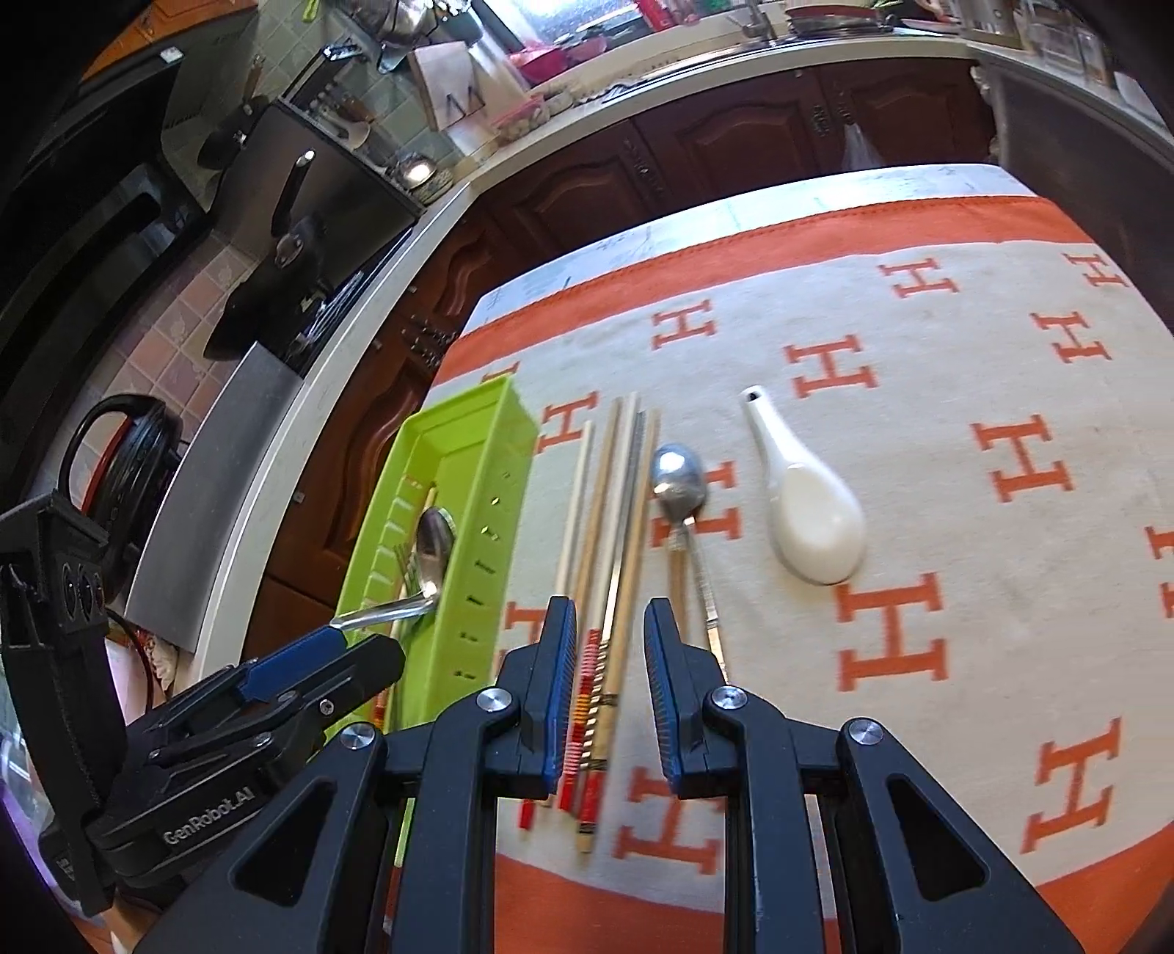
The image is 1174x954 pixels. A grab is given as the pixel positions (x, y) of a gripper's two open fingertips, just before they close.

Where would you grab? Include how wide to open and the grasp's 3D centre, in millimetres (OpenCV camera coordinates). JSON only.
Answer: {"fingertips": [[641, 498], [724, 473]], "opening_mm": 47, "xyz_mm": [39, -9, 234]}

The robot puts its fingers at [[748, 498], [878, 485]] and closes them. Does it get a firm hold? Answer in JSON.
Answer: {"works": true}

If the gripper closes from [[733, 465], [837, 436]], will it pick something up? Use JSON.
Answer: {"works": true}

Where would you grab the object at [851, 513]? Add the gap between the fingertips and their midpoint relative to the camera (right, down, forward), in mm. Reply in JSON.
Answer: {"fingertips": [[745, 493], [830, 447]], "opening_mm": 49, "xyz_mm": [88, -16, 206]}

